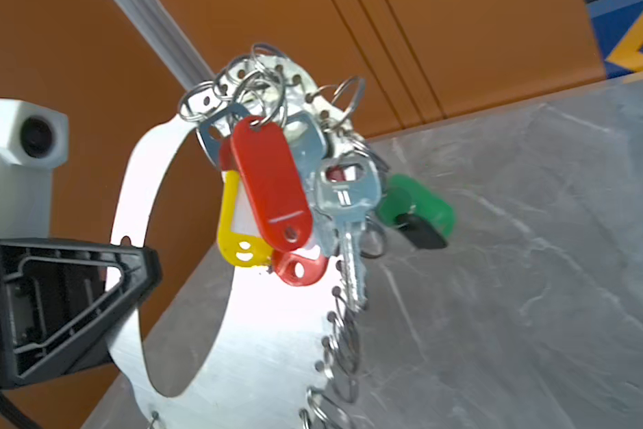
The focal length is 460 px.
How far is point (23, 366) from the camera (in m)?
0.216
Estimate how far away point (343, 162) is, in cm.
17.3
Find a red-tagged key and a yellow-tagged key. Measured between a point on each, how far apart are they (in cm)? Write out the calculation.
Red-tagged key: pixel (282, 213), depth ~ 16.7 cm
Yellow-tagged key: pixel (246, 250), depth ~ 18.2 cm
Difference across the image ~ 2.0 cm
Depth difference = 18.2 - 16.7 = 1.5 cm
Straight-line distance = sqrt(difference across the image**2 + depth difference**2) = sqrt(2.0**2 + 1.5**2) = 2.5 cm
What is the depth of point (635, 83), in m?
0.456
